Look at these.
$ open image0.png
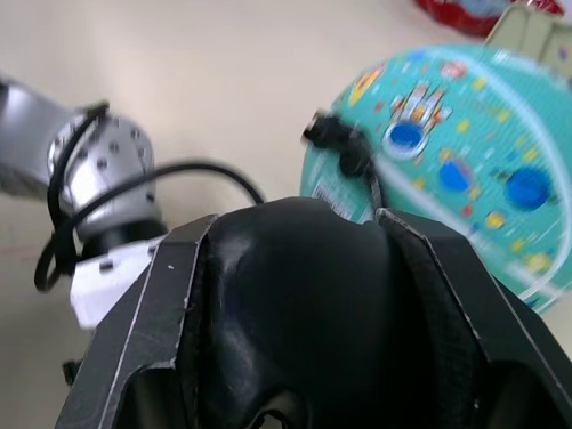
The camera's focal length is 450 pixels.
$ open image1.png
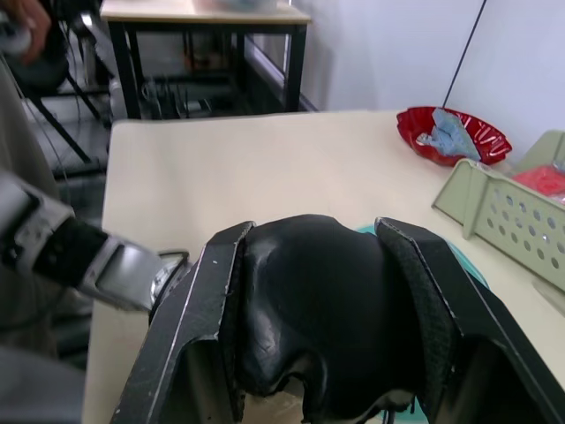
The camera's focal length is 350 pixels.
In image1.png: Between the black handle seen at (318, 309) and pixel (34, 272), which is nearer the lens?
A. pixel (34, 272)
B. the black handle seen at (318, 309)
B
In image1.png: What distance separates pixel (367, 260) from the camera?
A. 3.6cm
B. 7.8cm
B
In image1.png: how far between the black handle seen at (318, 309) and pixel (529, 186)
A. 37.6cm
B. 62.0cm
B
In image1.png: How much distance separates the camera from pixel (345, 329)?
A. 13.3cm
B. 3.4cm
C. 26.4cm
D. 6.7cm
D
